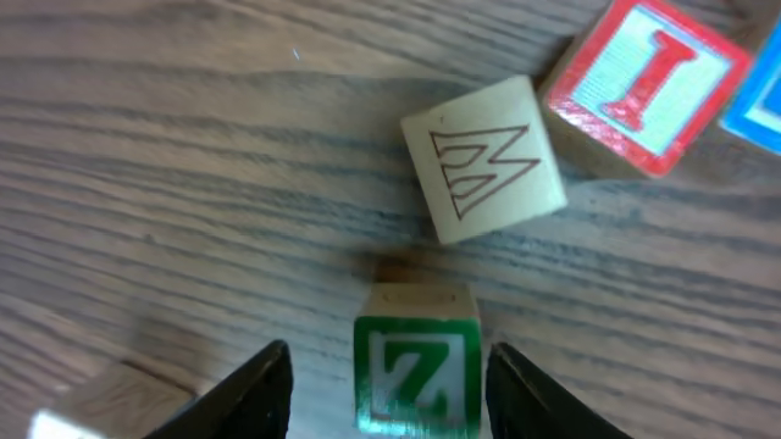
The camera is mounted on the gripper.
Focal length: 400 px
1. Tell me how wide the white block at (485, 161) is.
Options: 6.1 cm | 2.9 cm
2.9 cm
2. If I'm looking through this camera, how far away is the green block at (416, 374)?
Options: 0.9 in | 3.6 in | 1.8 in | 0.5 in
3.6 in
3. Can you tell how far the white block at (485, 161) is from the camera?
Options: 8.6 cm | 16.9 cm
8.6 cm
